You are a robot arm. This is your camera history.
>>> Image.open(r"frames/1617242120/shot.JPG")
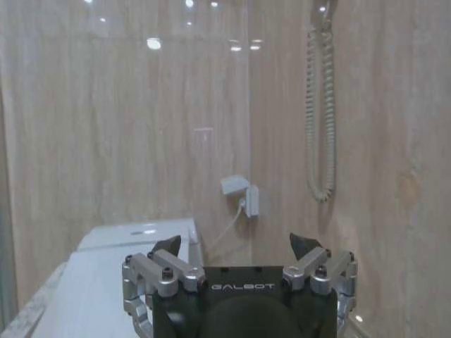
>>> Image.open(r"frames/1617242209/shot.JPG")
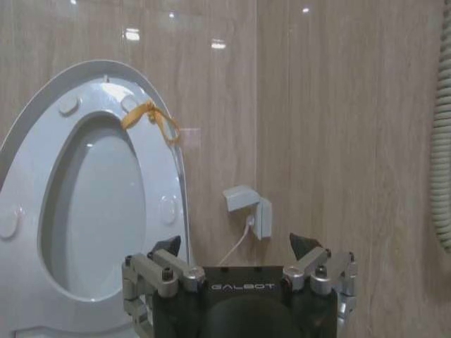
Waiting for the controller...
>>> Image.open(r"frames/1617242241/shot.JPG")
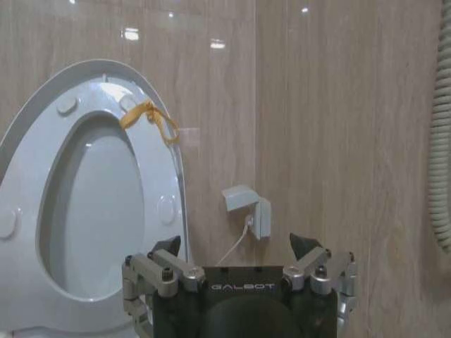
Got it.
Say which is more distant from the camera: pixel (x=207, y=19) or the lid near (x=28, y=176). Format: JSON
{"estimate": "pixel (x=207, y=19)"}
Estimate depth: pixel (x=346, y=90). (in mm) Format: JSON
{"estimate_mm": 441}
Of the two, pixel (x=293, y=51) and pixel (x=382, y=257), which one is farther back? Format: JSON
{"estimate": "pixel (x=293, y=51)"}
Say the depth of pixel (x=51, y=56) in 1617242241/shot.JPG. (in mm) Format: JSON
{"estimate_mm": 729}
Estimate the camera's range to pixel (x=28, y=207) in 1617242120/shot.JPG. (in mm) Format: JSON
{"estimate_mm": 844}
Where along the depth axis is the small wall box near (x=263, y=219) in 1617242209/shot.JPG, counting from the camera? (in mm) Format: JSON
{"estimate_mm": 752}
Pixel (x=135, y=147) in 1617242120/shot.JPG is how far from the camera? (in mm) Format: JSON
{"estimate_mm": 897}
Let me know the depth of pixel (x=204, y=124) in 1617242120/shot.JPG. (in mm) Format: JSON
{"estimate_mm": 938}
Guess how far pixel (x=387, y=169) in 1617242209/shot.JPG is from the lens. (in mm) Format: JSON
{"estimate_mm": 355}
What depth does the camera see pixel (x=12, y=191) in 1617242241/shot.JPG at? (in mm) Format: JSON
{"estimate_mm": 444}
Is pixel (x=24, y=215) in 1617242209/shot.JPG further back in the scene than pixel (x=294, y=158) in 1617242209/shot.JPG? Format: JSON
{"estimate": false}
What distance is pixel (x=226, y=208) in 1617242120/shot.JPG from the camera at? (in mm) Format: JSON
{"estimate_mm": 977}
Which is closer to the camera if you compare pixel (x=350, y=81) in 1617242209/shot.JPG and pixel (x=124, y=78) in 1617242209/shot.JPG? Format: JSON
{"estimate": "pixel (x=350, y=81) in 1617242209/shot.JPG"}
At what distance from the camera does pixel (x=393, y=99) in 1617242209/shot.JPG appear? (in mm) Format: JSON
{"estimate_mm": 346}
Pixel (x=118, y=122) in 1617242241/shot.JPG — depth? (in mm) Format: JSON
{"estimate_mm": 535}
